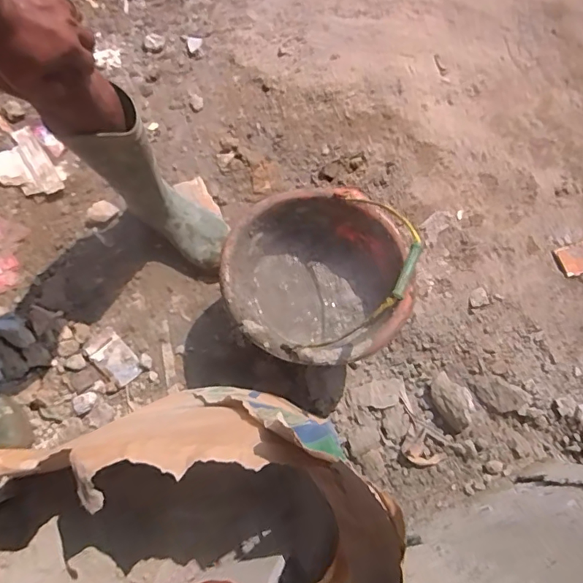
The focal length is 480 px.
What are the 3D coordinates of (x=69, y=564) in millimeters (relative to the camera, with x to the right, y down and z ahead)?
(-201, 248, 453)

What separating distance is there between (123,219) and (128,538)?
65.6 cm

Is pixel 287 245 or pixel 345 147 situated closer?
pixel 287 245

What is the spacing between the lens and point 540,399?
0.807 metres

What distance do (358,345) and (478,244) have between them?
14.45 inches

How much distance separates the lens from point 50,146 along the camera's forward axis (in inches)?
41.24

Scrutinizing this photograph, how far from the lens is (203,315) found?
929 mm

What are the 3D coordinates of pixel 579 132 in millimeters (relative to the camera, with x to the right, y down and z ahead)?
(608, -336, 988)

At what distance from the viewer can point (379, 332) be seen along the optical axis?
0.705 meters

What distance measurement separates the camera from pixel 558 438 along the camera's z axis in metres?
0.793

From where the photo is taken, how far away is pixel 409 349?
875mm

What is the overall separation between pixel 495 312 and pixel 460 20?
717 millimetres

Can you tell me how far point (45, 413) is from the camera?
34.53 inches

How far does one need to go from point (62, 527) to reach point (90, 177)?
765mm

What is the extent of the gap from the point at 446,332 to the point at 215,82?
75.8 centimetres

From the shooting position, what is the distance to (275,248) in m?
0.834

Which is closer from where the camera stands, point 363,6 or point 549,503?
point 549,503

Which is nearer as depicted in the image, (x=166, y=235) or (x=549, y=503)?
(x=549, y=503)

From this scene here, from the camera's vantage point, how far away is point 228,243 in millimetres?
756

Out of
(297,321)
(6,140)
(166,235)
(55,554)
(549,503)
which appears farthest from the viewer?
(6,140)

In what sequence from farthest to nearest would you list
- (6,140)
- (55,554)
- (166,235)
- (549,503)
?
(6,140) → (166,235) → (549,503) → (55,554)

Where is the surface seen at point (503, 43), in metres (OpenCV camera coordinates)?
(0.496, -0.579, 1.093)

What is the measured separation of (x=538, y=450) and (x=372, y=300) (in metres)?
0.368
